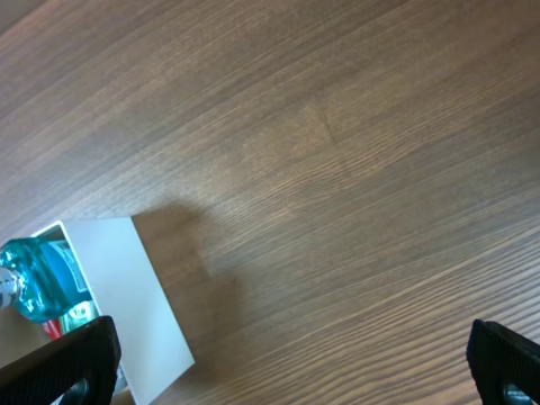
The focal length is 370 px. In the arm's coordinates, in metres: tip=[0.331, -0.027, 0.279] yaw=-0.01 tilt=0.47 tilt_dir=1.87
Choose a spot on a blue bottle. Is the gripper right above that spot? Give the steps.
Blue bottle: at (32, 279)
Where the gripper would land: (346, 240)
Gap right in the picture ≈ -0.251 m
Gap up in the picture ≈ -0.028 m
Picture right, in the arm's axes = (cos(yaw), sin(yaw)) = (cos(-0.01), sin(-0.01)) = (1.000, -0.010)
Picture up, in the arm's axes = (-sin(yaw), cos(yaw)) = (0.010, 1.000)
Move = gap right × picture right + gap up × picture up = -0.251 × (1.000, -0.010) + (-0.028) × (0.010, 1.000) = (-0.251, -0.025) m
Goal = tip + move = (0.331, -0.027) + (-0.251, -0.025) = (0.080, -0.052) m
Distance to move = √((-0.251)² + (-0.025)²) = 0.252 m
Lined up (within 0.02 m)? 0.252 ≥ 0.02, so no
